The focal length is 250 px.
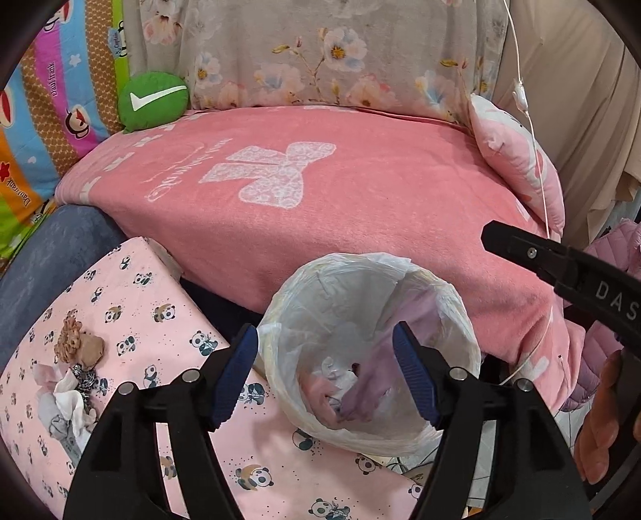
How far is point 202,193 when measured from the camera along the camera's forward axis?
371 millimetres

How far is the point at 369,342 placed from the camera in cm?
40.6

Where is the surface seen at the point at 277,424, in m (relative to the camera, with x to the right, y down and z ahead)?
(-0.047, 0.155, 0.196)

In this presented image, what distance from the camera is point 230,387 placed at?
0.08 m

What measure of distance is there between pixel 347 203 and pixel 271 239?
0.13 metres

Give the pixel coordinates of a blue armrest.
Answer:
[52,256]

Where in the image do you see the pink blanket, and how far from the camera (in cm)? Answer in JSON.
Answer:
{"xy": [321, 200], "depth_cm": 37.1}

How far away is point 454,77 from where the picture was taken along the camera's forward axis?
1.846 ft

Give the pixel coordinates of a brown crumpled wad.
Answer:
[80,344]

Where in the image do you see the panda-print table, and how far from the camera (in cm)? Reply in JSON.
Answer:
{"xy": [168, 304], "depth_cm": 27.7}

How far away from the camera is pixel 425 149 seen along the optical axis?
1.754ft

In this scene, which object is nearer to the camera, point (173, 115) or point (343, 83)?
point (343, 83)

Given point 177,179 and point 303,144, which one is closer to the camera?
point 177,179

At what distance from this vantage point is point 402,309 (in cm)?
35.4

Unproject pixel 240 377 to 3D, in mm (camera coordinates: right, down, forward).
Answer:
(-36, 49, 93)

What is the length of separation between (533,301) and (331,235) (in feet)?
1.12

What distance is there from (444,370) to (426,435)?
0.16 metres

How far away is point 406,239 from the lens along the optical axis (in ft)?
1.07

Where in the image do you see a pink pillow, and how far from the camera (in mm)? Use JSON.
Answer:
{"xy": [517, 160], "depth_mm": 401}

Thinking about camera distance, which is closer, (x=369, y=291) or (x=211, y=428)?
(x=211, y=428)

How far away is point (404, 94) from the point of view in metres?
0.67

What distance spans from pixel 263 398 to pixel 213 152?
20.87 inches

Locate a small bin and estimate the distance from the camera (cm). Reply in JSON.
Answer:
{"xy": [461, 316], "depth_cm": 26.5}
